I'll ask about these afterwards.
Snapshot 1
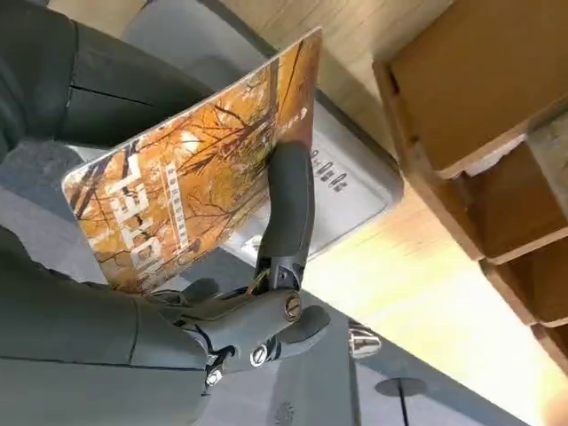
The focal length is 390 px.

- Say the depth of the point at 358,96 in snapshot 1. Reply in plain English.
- About 0.152 meters from the camera.
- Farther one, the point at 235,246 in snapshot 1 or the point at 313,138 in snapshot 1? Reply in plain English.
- The point at 235,246 in snapshot 1 lies farther out.
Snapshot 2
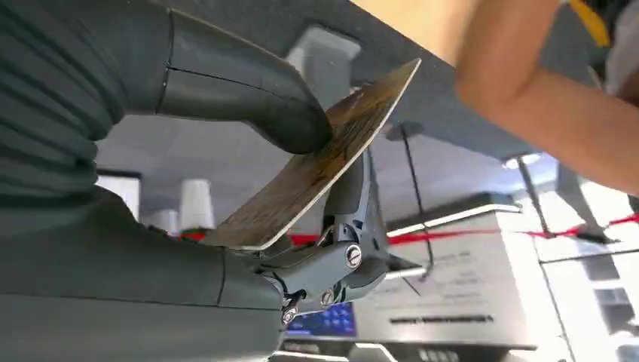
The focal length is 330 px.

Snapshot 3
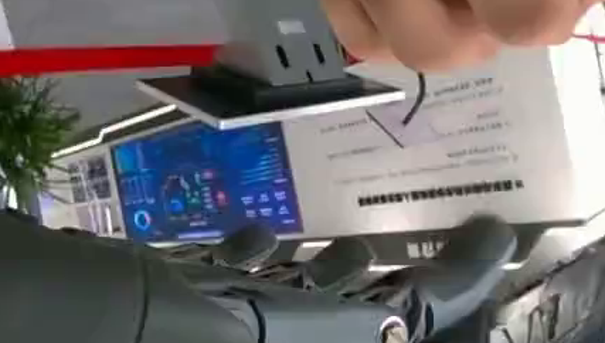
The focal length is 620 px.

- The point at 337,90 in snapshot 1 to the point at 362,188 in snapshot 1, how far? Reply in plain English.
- It comes to 0.040 meters.
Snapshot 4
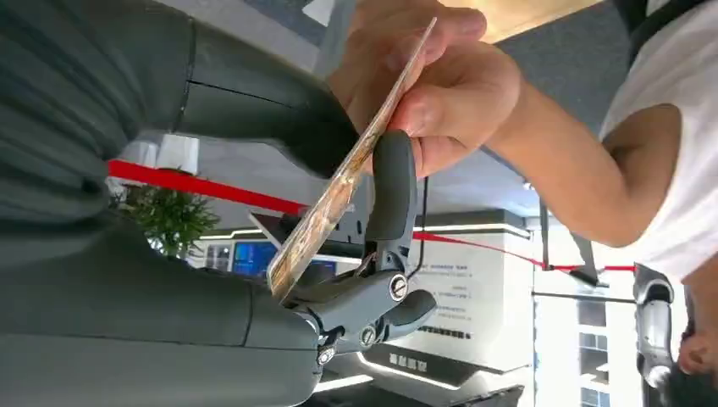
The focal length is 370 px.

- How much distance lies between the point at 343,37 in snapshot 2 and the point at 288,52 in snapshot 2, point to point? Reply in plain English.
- Around 0.256 meters, point to point.
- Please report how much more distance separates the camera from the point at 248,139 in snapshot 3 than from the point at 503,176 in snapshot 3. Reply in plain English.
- The point at 248,139 in snapshot 3 sits 0.965 meters further back.
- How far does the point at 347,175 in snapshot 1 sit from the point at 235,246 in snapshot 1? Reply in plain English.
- The distance is about 0.059 meters.
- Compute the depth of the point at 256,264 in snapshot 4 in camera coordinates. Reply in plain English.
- Its depth is about 6.052 meters.
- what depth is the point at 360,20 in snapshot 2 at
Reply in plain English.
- It's 1.392 meters away.
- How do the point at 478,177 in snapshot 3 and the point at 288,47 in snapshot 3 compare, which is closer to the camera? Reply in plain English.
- The point at 288,47 in snapshot 3 is closest.
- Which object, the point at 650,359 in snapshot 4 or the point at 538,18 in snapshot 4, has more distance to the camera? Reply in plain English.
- The point at 650,359 in snapshot 4 lies farther out.
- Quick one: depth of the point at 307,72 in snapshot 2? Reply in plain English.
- Maybe 1.416 meters.
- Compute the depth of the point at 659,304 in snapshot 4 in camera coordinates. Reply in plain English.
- It's roughly 1.302 meters from the lens.
